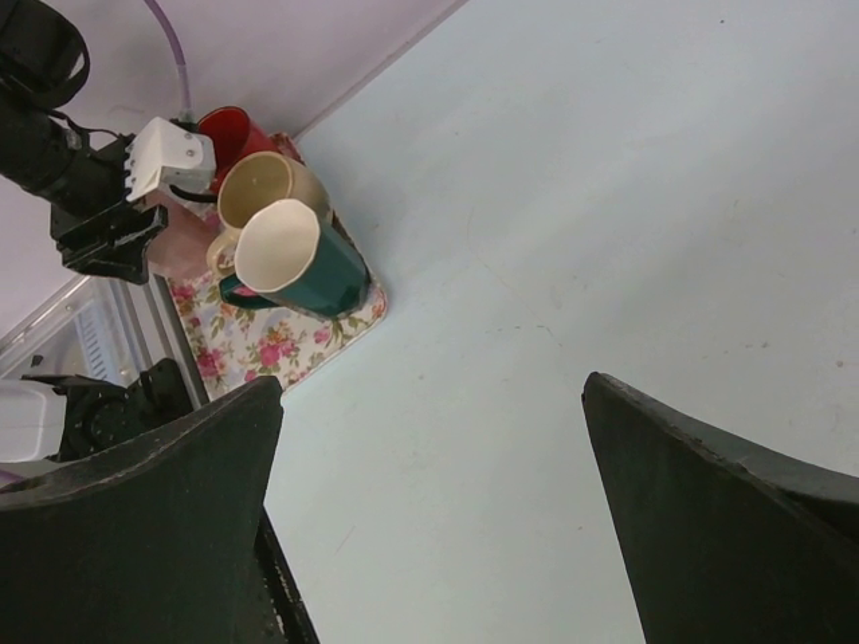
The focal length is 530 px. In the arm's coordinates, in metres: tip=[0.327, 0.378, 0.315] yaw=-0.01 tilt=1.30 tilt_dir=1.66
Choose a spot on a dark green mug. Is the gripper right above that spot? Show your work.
Dark green mug: pixel (293, 260)
Where the gripper would land: (565, 482)
Gap right in the image ≈ -0.198 m
Gap up in the image ≈ 0.181 m
Image right, in the arm's axes = (cos(yaw), sin(yaw)) = (cos(-0.01), sin(-0.01)) = (1.000, -0.010)
Image up, in the arm's axes = (-sin(yaw), cos(yaw)) = (0.010, 1.000)
Move = gap right × image right + gap up × image up = -0.198 × (1.000, -0.010) + 0.181 × (0.010, 1.000) = (-0.196, 0.183) m
Target = tip + move = (0.327, 0.378) + (-0.196, 0.183) = (0.131, 0.561) m
Length of the move = √((-0.196)² + 0.183²) = 0.268 m
Lined up (within 0.02 m)? 0.268 ≥ 0.02, so no
